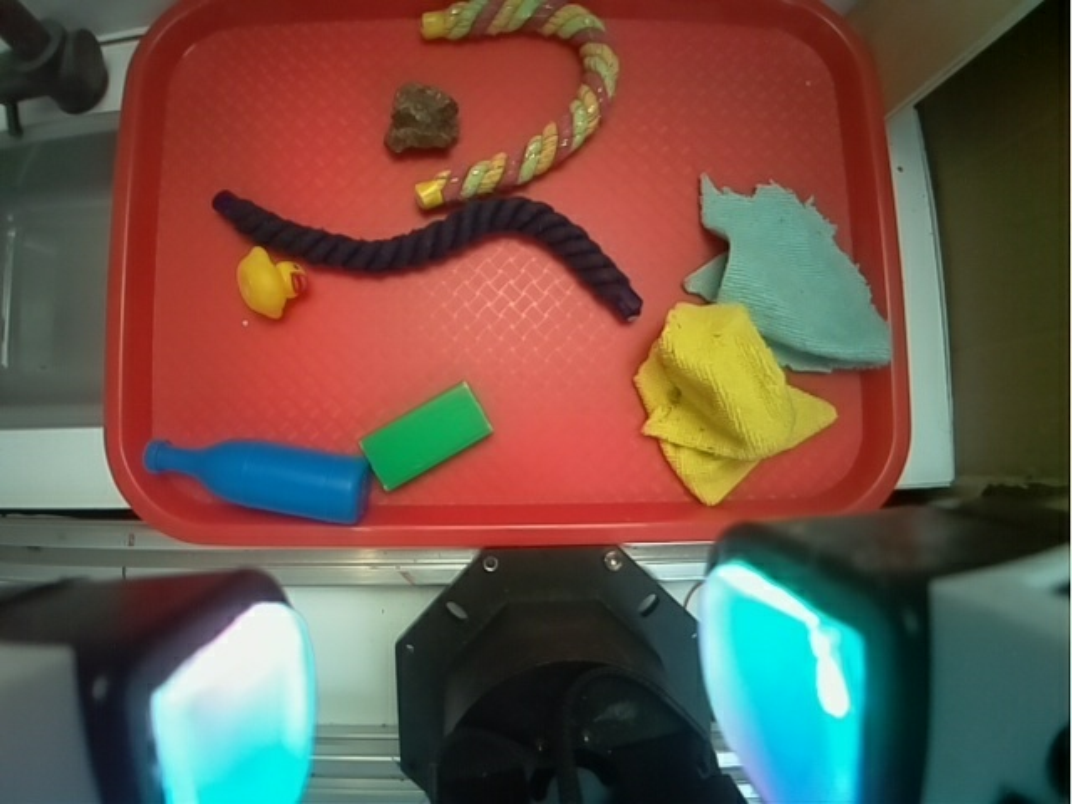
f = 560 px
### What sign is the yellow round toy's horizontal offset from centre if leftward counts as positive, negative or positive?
Positive.

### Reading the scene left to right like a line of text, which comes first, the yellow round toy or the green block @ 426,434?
The yellow round toy.

